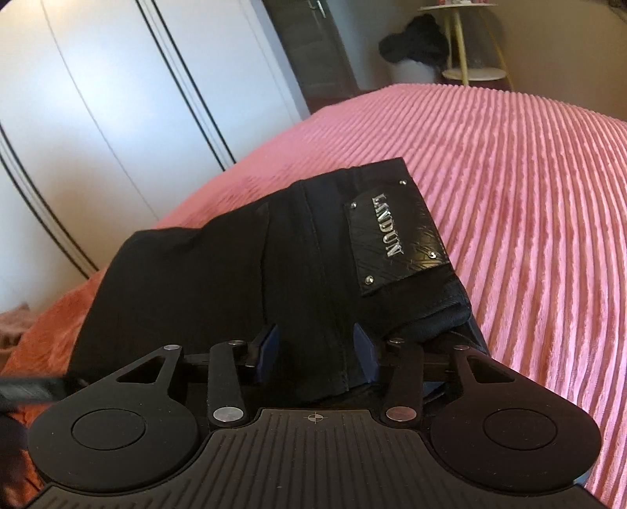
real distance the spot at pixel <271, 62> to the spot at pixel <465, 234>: 158.1 centimetres
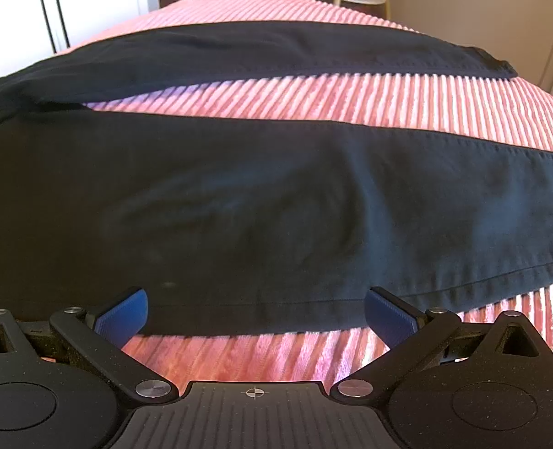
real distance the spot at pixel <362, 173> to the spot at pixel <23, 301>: 26.8 centimetres
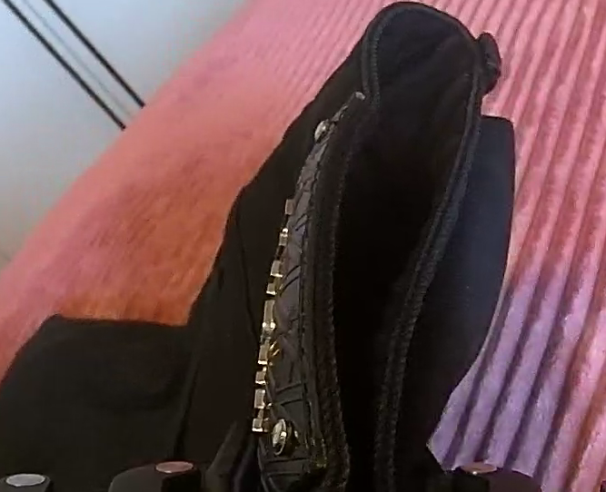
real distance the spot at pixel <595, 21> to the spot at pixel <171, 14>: 140.5 centimetres
